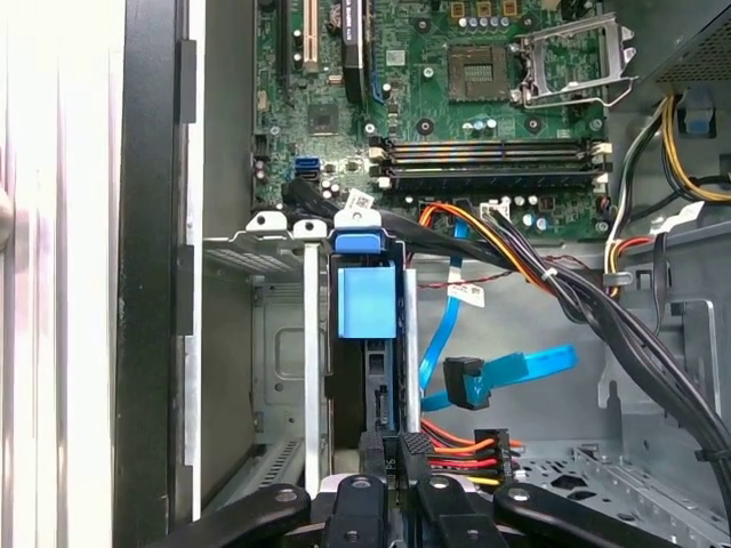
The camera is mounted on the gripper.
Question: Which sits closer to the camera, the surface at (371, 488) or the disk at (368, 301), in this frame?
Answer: The surface at (371, 488).

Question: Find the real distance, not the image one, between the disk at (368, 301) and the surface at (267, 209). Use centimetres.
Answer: 14.5 cm.

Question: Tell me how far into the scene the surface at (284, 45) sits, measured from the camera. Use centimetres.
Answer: 31.4 cm.

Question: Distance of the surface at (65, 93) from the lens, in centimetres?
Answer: 34.5 cm.

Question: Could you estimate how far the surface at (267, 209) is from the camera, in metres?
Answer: 0.287 m.

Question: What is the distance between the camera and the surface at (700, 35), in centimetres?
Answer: 23.6 cm.

